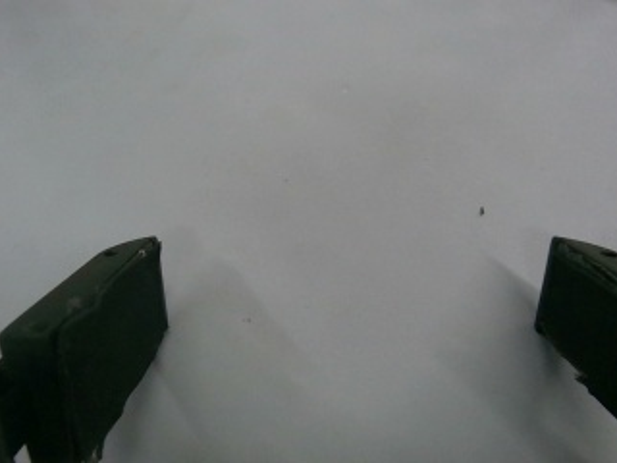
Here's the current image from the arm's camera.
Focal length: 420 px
How much greater is the camera distance to point (x=49, y=91) than to point (x=560, y=402), in cm? Answer in a sentence.
Measured from the camera, point (x=49, y=91) sits behind point (x=560, y=402) by 4.6 centimeters.
What distance separates point (x=216, y=406) from point (x=365, y=205), in cm? Answer in a sentence.
distance from point (x=216, y=406) to point (x=365, y=205) is roughly 6.1 centimeters
Which is the more faraway one, point (x=365, y=205) or point (x=97, y=435)? Answer in a sentence.
Between point (x=365, y=205) and point (x=97, y=435), the object deeper in the scene is point (x=365, y=205).
What distance is point (x=550, y=188) from the camera at, in cm? Answer in a sentence.
Measured from the camera, point (x=550, y=188) is 11.4 centimeters away.
